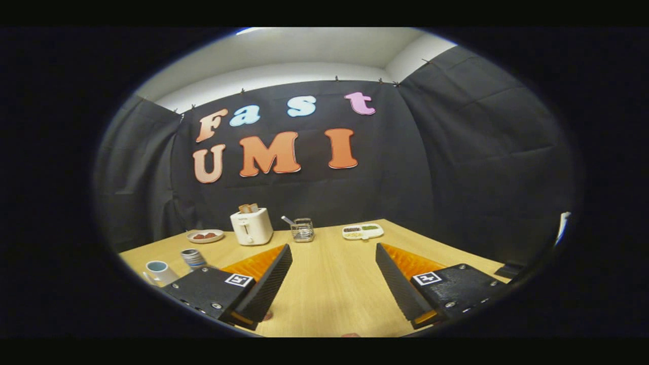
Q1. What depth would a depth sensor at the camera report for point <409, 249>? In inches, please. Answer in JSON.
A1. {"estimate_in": 15.9}

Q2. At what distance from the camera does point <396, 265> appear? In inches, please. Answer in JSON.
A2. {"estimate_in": 3.7}

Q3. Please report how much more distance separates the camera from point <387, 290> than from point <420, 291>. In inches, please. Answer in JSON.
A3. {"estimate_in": 6.6}

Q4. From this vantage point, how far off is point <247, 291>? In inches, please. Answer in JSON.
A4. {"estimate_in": 2.4}

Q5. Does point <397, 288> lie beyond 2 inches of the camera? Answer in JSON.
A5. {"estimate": true}

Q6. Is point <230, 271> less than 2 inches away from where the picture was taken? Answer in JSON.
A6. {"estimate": false}

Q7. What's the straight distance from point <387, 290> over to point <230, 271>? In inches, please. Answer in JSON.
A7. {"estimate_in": 10.8}

